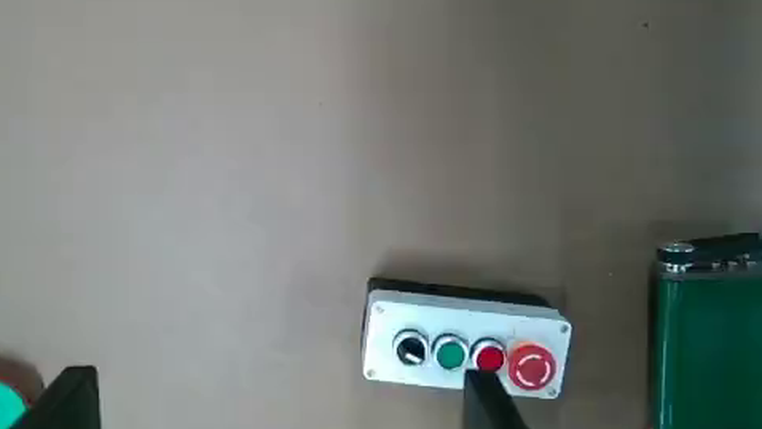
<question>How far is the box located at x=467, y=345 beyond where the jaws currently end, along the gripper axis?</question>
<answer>13.9in.</answer>
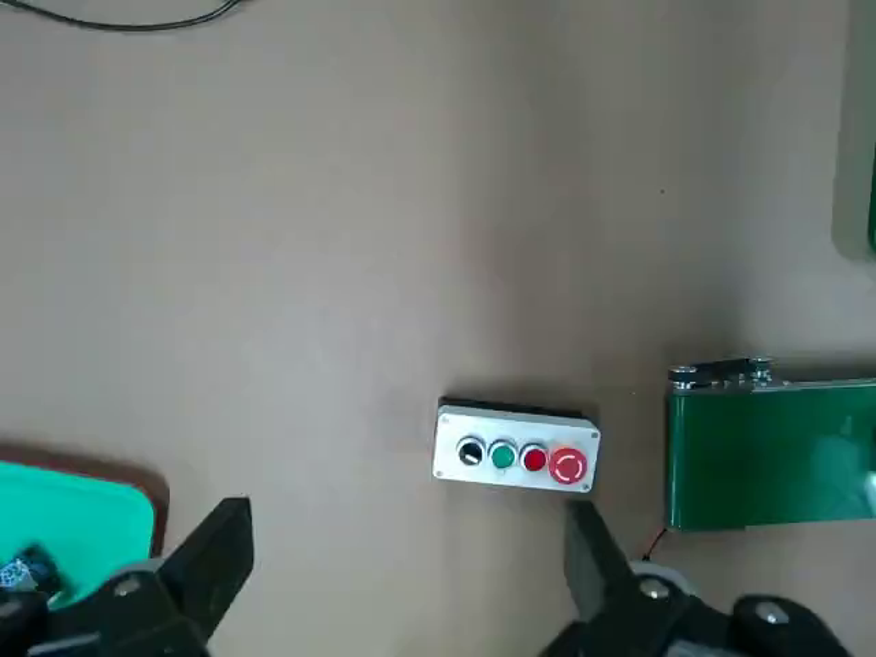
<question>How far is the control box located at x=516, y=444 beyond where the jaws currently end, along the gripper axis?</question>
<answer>15.2in.</answer>
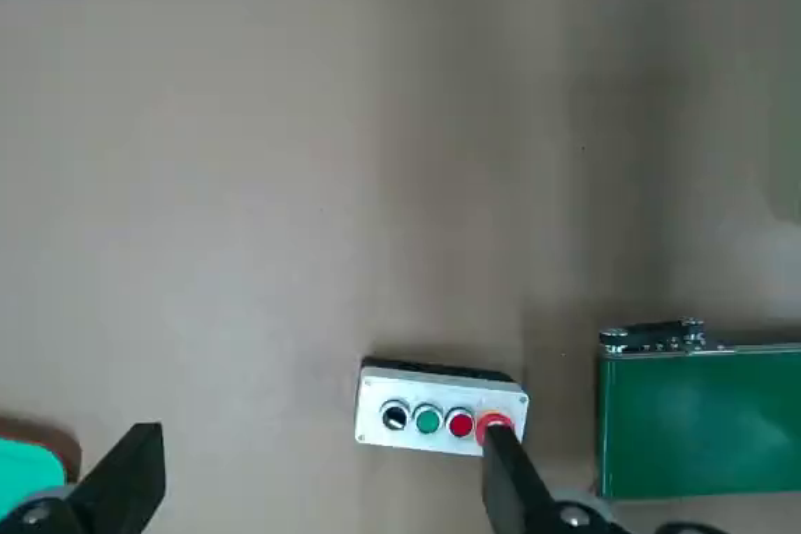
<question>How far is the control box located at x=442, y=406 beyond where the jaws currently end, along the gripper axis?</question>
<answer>14.8in.</answer>
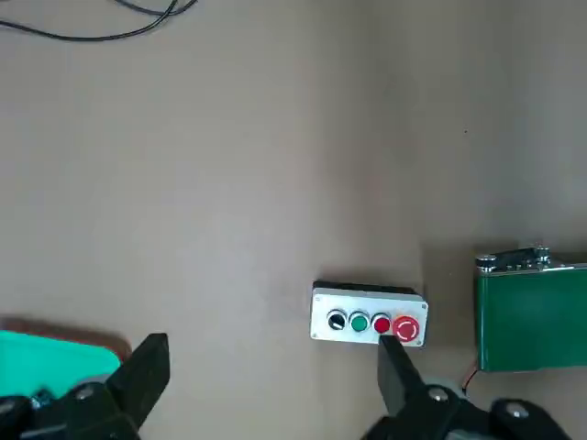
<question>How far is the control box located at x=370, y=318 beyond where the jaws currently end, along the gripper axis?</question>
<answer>14.0in.</answer>
